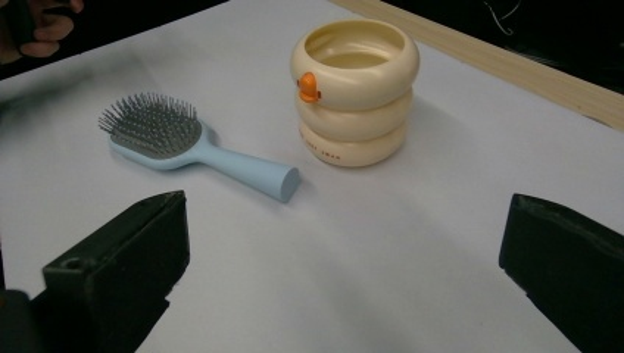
What distance separates the surface at column 530, row 147 from the camera? -> 294 millimeters or so.
What distance separates the brush at column 195, row 147 from the camera? -> 305 millimeters or so.
What distance separates the surface at column 16, row 37 from the camera? -> 361 millimeters or so.
What distance separates the cup at column 355, row 91 from the camera? -> 228 millimeters or so.
What distance separates the surface at column 502, row 119 from the camera? -> 319 millimeters or so.
